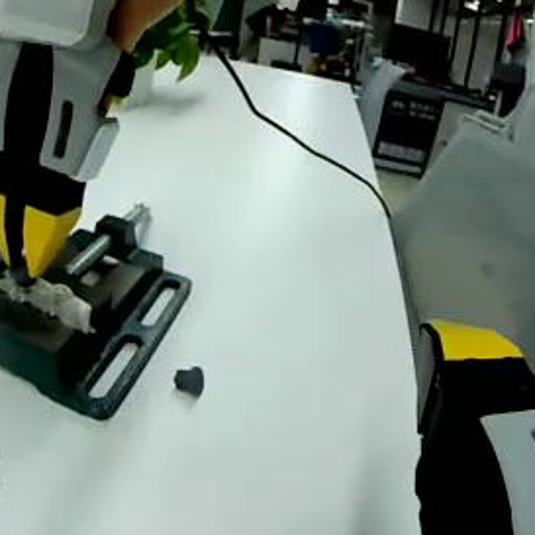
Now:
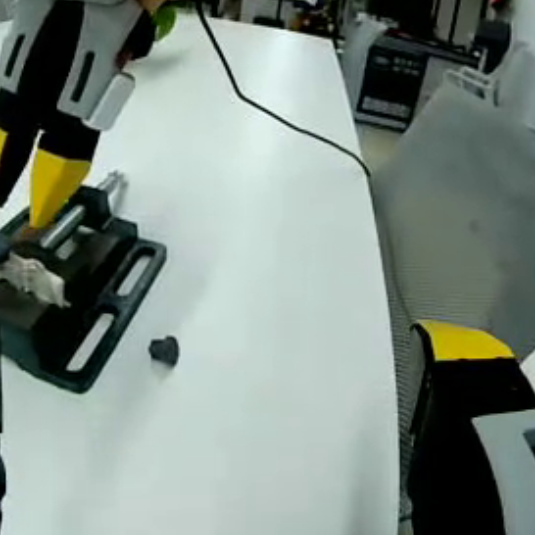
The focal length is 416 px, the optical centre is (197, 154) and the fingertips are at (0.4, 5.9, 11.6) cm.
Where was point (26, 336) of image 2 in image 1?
[51, 360]
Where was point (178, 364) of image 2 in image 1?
[203, 394]
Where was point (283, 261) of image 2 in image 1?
[306, 297]
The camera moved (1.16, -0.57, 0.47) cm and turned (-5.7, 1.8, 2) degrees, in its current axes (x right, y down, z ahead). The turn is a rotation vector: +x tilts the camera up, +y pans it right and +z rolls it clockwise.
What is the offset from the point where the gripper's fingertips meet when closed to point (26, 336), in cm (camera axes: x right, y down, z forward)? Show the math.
Same point in image 1: (51, 360)
Lens distortion: too large to triangulate
Estimated depth: about 19.3 cm
Right of the camera: about -9.1 cm
Down from the camera: about 9.7 cm
From the fingertips = (right, down, depth) - fingertips = (-9.1, 9.7, 19.3) - (0.4, 5.9, 11.6) = (-9.5, 3.8, 7.7) cm
If I closed now, would that point be between the fingertips? no
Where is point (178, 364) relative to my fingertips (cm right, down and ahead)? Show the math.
Same point in image 1: (203, 394)
Lens distortion: too large to triangulate
Estimated depth: about 23.4 cm
Right of the camera: about -1.2 cm
Down from the camera: about 13.0 cm
From the fingertips = (right, down, depth) - fingertips = (-1.2, 13.0, 23.4) - (0.4, 5.9, 11.6) = (-1.6, 7.1, 11.8) cm
If I closed now, would that point be between the fingertips? no
